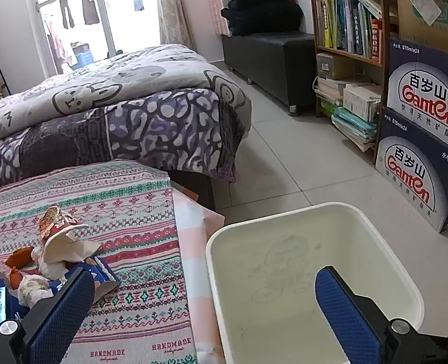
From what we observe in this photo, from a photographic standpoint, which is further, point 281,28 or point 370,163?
point 281,28

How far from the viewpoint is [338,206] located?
0.365m

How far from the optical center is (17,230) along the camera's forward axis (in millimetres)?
391

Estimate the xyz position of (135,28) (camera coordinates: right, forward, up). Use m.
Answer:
(-0.833, 2.245, 1.510)

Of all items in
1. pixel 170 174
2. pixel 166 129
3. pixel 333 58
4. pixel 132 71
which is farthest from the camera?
pixel 333 58

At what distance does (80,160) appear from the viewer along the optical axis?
1.928 ft

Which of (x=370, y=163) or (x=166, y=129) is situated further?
(x=370, y=163)

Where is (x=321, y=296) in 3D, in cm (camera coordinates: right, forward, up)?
(4.1, 10.1, -4.7)

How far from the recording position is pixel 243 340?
1.292ft

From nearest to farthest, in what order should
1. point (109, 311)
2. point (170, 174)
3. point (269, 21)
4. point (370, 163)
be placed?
point (109, 311) → point (170, 174) → point (370, 163) → point (269, 21)

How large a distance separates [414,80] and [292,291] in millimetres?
657

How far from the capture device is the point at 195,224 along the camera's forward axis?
0.373 m

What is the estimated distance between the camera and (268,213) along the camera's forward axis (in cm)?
76.4

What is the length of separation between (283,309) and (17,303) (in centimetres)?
40.9

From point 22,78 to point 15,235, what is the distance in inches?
104.55

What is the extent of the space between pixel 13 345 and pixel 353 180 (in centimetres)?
93.8

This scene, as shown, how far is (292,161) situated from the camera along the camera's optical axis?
97.9 centimetres

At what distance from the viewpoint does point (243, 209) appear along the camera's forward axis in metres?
0.791

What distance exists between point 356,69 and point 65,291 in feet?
4.271

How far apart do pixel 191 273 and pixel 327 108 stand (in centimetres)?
109.9

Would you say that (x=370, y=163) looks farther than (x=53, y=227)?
Yes

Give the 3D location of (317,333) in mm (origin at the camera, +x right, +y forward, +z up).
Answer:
(159, 379, -246)

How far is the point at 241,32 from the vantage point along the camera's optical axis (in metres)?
1.646
